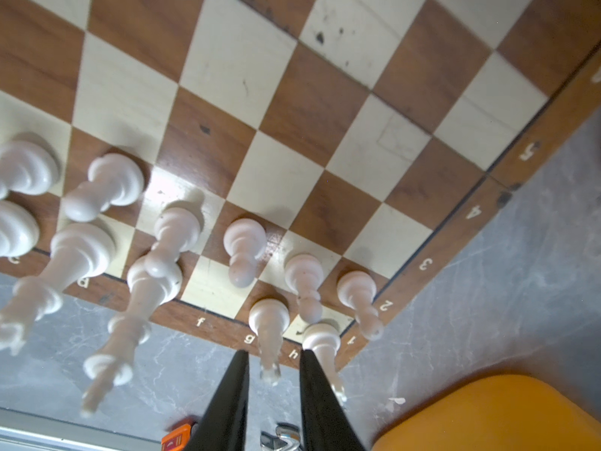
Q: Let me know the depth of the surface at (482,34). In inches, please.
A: 3.0
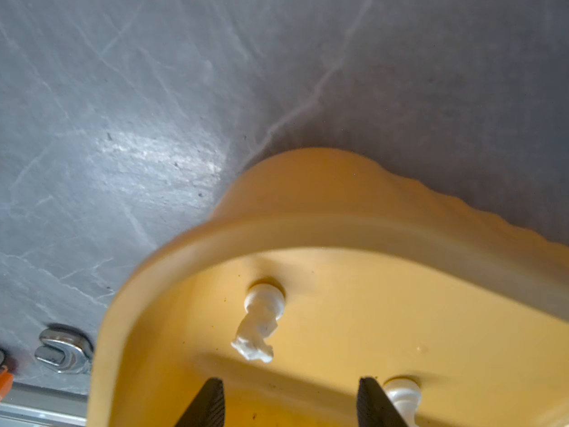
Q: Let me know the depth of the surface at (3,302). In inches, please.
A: 6.2
